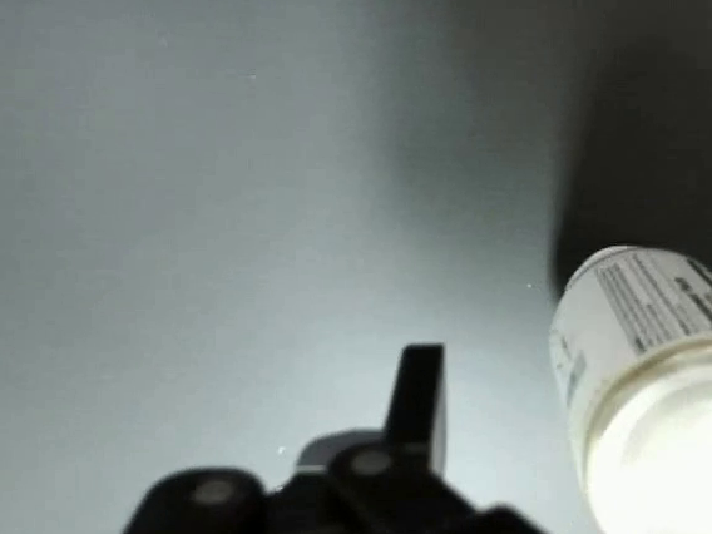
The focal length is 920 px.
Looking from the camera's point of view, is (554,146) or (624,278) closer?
(624,278)

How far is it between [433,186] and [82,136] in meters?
0.098

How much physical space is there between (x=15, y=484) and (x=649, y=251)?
205 millimetres

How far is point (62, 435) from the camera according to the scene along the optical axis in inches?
11.62

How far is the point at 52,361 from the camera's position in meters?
0.290

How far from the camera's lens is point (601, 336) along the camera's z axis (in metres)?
0.203

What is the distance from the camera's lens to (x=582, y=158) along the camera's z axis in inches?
10.00

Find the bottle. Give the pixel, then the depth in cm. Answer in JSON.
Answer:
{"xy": [652, 303], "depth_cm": 20.2}

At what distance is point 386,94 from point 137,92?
0.068 meters

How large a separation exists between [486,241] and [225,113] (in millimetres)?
81

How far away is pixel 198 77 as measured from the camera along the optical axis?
0.263 meters

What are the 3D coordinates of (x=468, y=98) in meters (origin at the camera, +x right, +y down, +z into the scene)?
(0.031, -0.047, 0.254)

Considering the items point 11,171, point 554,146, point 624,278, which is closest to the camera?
point 624,278

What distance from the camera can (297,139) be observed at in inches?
10.37

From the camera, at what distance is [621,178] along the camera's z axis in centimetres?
25.4

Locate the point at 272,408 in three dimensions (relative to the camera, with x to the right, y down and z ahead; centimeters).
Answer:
(-2.4, 4.3, 28.5)

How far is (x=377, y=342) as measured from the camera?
0.903 ft

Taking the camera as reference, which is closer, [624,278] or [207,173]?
[624,278]
